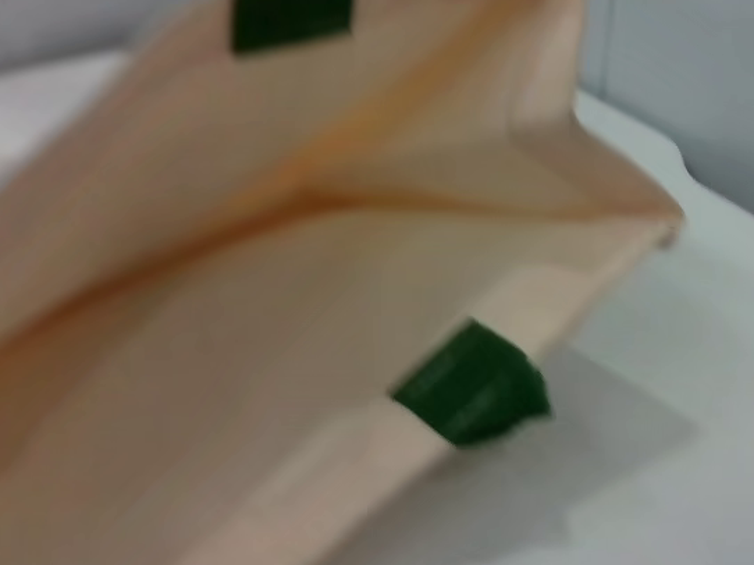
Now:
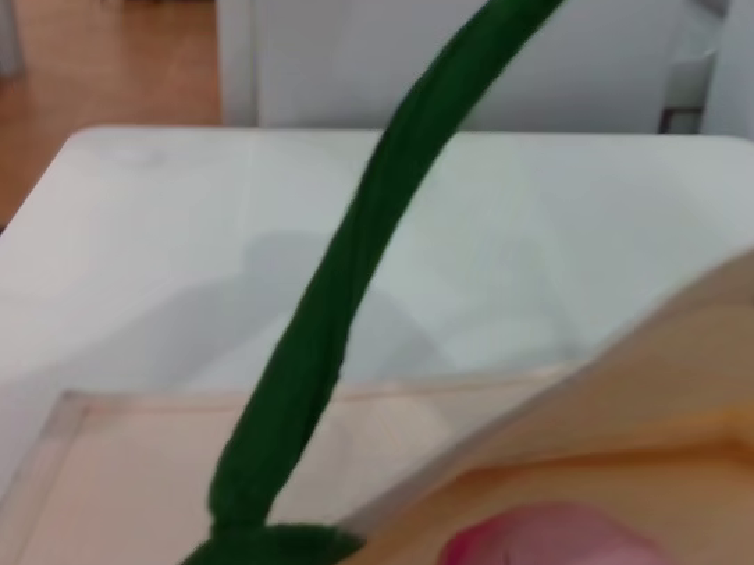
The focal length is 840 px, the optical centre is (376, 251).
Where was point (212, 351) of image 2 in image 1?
out of view
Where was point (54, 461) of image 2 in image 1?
out of view
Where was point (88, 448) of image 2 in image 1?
out of view
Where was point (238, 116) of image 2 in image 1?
out of view
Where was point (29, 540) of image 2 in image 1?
out of view
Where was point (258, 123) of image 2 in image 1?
out of view
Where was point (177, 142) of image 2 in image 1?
out of view
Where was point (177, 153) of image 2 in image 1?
out of view
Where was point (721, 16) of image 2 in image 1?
out of view
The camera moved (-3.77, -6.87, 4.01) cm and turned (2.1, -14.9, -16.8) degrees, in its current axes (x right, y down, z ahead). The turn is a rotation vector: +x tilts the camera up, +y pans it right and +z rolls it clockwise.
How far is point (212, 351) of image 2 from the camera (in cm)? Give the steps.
Same point in image 1: out of view, so can't triangulate
Estimated depth ≈ 43.8 cm
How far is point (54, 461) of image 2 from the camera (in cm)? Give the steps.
Same point in image 1: out of view, so can't triangulate
Estimated depth ≈ 36.9 cm
